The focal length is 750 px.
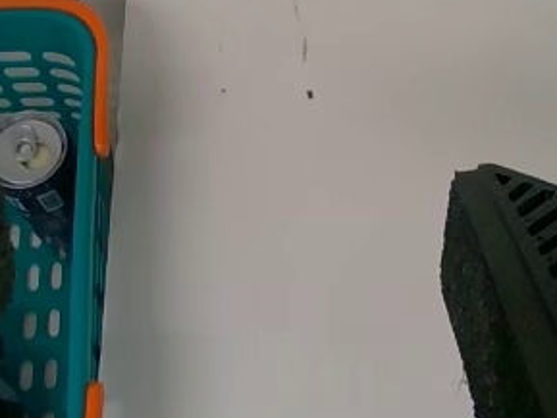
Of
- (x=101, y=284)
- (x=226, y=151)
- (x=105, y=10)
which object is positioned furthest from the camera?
(x=105, y=10)

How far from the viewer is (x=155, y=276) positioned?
1.492 feet

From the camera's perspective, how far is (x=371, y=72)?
499mm

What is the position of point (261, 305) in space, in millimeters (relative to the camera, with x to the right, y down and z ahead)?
(-10, 55, 448)

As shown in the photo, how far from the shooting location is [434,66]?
499mm

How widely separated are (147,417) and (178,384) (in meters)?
0.024

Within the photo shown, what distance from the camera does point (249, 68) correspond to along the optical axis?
501 millimetres

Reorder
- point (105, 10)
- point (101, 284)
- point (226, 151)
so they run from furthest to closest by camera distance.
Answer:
point (105, 10) > point (226, 151) > point (101, 284)

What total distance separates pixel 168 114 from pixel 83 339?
6.71 inches

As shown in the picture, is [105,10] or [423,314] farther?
[105,10]

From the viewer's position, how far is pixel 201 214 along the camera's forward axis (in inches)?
18.40

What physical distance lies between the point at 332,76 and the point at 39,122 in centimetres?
19.3

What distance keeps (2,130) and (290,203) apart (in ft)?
0.618

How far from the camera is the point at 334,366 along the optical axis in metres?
0.435

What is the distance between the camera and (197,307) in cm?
44.8

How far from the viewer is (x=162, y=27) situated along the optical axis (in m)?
0.515

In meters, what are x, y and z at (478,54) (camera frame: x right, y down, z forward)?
(0.136, -0.105, 0.502)

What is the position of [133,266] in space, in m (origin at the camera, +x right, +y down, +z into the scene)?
(-0.086, 0.034, 0.457)

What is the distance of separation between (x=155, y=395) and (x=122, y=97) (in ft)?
0.630

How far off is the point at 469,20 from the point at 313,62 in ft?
0.374

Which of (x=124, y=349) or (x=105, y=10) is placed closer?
(x=124, y=349)

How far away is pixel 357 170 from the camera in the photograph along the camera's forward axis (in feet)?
1.560
